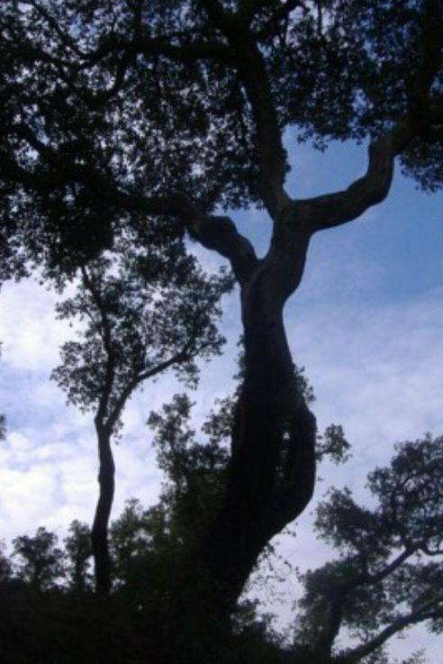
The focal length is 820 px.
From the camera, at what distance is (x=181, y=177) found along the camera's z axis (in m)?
17.5

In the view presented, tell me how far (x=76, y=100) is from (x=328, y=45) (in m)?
5.19

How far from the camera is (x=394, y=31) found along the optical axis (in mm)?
16173

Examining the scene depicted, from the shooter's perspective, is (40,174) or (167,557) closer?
(40,174)

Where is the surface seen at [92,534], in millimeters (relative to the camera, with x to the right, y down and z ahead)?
(-2798, 4387, 18147)

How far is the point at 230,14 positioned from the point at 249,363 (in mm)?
7211

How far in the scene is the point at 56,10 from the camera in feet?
53.1

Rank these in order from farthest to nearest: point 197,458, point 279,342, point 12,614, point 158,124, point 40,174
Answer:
point 197,458 > point 158,124 > point 40,174 > point 279,342 > point 12,614

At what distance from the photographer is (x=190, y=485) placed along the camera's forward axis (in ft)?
69.1

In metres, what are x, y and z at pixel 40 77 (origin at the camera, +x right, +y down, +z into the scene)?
(-3.41, -4.77, 15.45)

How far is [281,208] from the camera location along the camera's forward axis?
39.5 ft

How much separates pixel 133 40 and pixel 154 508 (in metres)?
18.3

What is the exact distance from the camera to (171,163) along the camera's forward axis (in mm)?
17360

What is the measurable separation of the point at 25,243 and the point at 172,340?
668 centimetres

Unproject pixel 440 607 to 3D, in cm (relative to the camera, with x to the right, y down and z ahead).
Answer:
(819, 1029, 3097)

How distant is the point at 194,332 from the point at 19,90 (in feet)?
29.6

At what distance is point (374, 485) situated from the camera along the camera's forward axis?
30.8m

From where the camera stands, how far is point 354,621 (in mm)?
31621

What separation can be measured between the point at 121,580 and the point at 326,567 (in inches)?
653

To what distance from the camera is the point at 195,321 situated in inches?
868

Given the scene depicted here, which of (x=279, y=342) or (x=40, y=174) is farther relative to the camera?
(x=40, y=174)

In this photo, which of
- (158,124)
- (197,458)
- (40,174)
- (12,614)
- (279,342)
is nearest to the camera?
(12,614)
